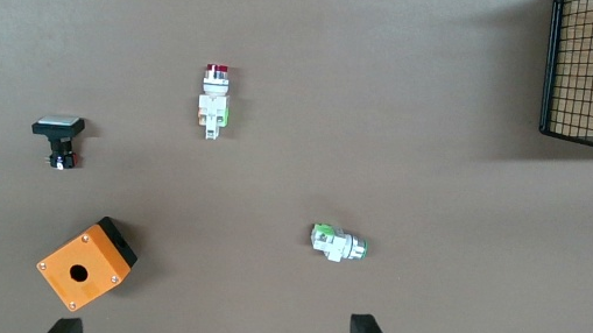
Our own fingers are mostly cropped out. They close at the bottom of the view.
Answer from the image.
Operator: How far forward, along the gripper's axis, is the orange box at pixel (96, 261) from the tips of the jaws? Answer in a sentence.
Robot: The fingertips would come level with the orange box at pixel (96, 261) after a forward move of 346 millimeters.
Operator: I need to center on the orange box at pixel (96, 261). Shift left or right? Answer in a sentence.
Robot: In the photo, the orange box at pixel (96, 261) is found to the left of the gripper.
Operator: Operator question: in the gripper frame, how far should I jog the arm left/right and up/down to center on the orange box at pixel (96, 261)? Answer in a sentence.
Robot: To line the gripper up with the orange box at pixel (96, 261) in its own frame, it should move 165 millimeters left and 89 millimeters down.
